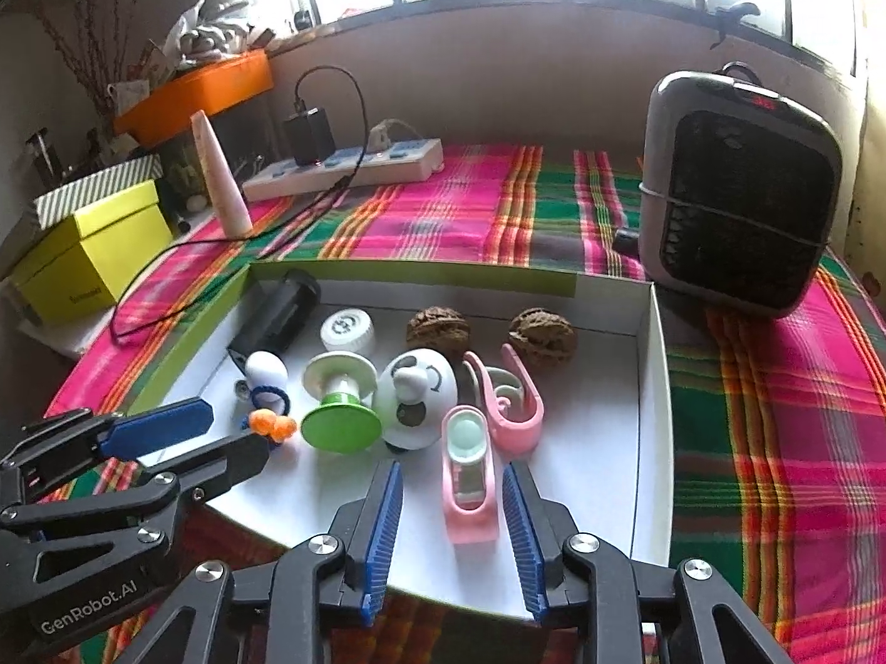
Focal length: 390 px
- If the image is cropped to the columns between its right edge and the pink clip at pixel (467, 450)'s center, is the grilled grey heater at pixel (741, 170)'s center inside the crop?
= yes
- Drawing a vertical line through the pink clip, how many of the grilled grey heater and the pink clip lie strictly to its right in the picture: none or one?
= one
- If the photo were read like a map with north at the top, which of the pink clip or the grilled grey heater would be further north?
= the grilled grey heater
